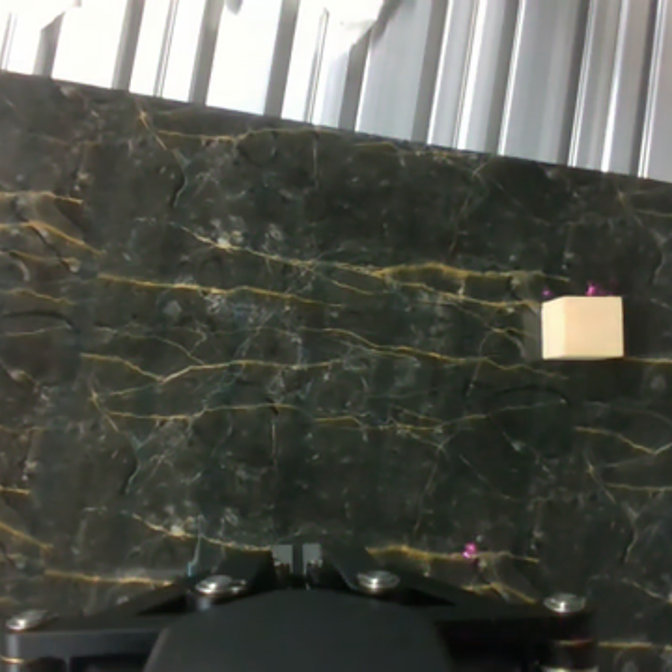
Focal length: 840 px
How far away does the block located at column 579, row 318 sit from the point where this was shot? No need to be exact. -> around 42 cm
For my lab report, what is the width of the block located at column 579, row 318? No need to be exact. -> around 4 cm
